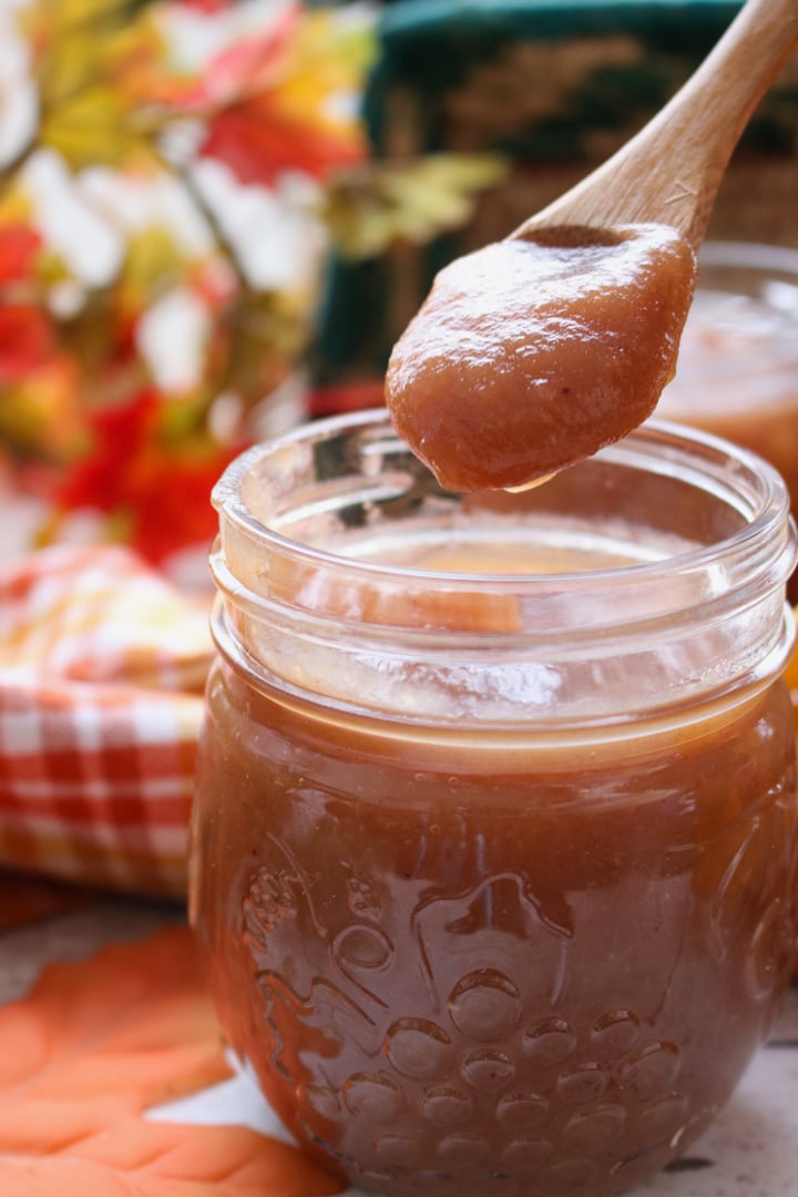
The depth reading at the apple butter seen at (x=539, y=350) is 300 millimetres.
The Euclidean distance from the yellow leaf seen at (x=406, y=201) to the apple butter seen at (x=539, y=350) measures 209 millimetres.
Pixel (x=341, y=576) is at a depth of 301 millimetres.
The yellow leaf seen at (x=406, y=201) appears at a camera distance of 501 millimetres.
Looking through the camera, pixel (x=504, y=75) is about 523 millimetres away.
